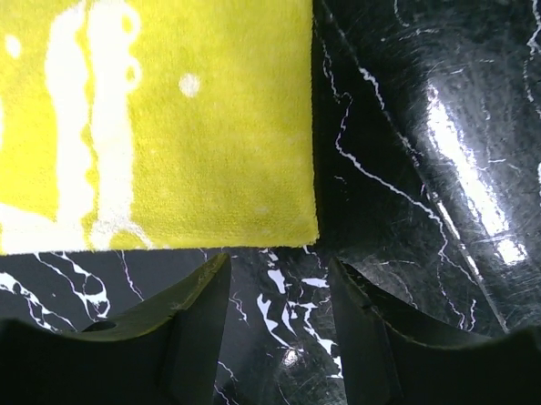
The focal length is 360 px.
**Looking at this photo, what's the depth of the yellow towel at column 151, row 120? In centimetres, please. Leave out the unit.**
16.3

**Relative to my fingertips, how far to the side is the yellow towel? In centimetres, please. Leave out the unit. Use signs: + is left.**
5.9

